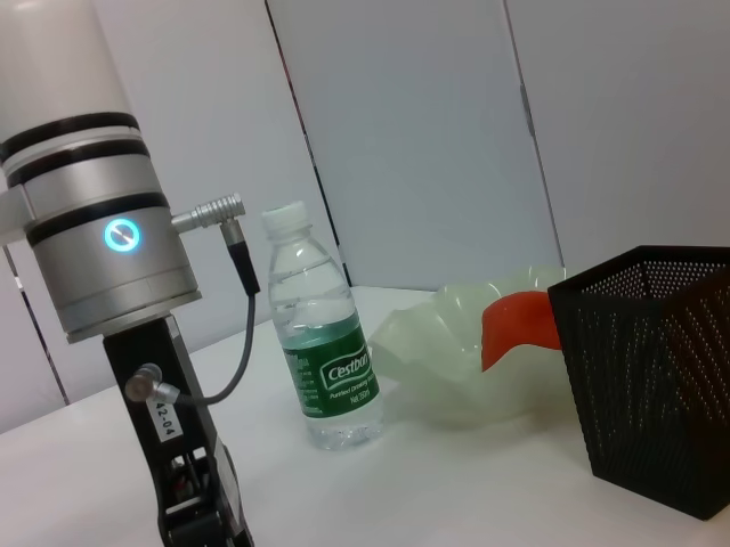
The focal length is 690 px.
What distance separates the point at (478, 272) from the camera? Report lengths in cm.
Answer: The point at (478, 272) sits about 78.0 cm away.
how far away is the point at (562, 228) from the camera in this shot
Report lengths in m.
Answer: Roughly 0.659 m from the viewpoint.
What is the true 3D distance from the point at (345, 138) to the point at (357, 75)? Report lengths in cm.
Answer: roughly 9.4 cm
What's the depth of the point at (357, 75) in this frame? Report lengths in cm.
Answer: It's about 83.3 cm away.
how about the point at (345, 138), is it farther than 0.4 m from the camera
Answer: Yes.
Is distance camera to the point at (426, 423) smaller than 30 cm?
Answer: No.
